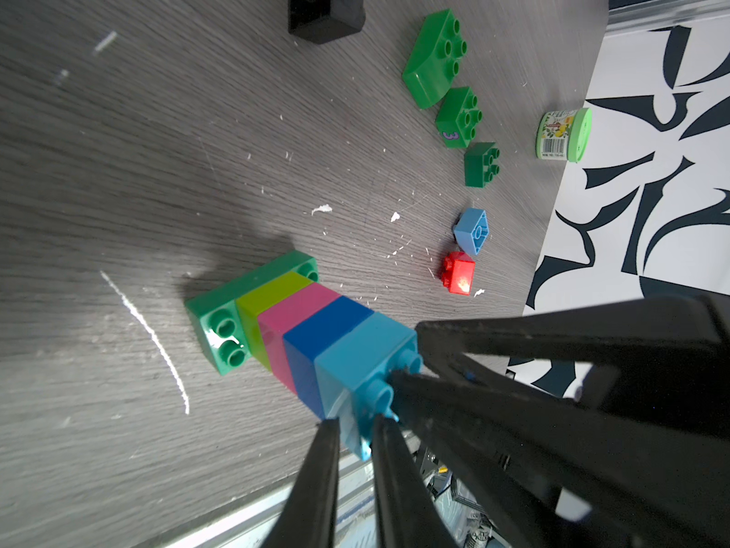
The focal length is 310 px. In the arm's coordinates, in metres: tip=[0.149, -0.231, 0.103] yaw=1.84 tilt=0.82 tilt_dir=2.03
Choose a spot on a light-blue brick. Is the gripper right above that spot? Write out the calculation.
Light-blue brick: pixel (361, 361)
Where the gripper would land: (328, 417)
Gap right in the picture ≈ 0.008 m
Gap up in the picture ≈ 0.019 m
Picture right, in the arm's axes = (cos(yaw), sin(yaw)) = (cos(1.84), sin(1.84)) = (-0.266, 0.964)
Picture up, in the arm's axes = (-sin(yaw), cos(yaw)) = (-0.964, -0.266)
Move = gap right × picture right + gap up × picture up = 0.008 × (-0.266, 0.964) + 0.019 × (-0.964, -0.266) = (-0.020, 0.003) m
Goal = tip + move = (0.149, -0.231) + (-0.020, 0.003) = (0.129, -0.228) m
Distance to move = √((-0.020)² + 0.003²) = 0.02022 m
Lined up (within 0.02 m)? 0.02022 ≥ 0.02, so no
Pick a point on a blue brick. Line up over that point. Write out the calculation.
Blue brick: pixel (472, 233)
Where the gripper would land: (328, 417)
Gap right in the picture ≈ 0.246 m
Gap up in the picture ≈ 0.007 m
Picture right, in the arm's axes = (cos(yaw), sin(yaw)) = (cos(1.84), sin(1.84)) = (-0.266, 0.964)
Picture up, in the arm's axes = (-sin(yaw), cos(yaw)) = (-0.964, -0.266)
Move = gap right × picture right + gap up × picture up = 0.246 × (-0.266, 0.964) + 0.007 × (-0.964, -0.266) = (-0.072, 0.235) m
Goal = tip + move = (0.149, -0.231) + (-0.072, 0.235) = (0.077, 0.004) m
Distance to move = √((-0.072)² + 0.235²) = 0.246 m
Lined up before the move (within 0.02 m)? 0.246 ≥ 0.02, so no
